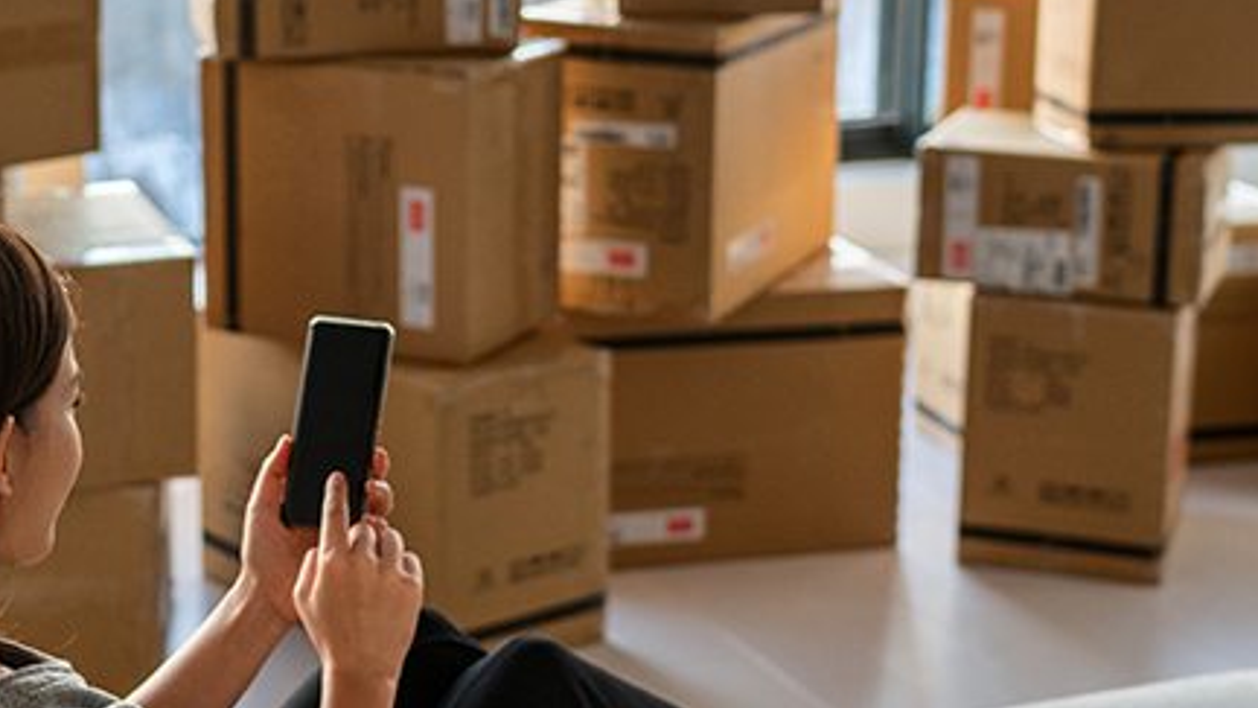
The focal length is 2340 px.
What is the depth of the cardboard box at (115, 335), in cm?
299.8
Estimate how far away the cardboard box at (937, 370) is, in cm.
421.1
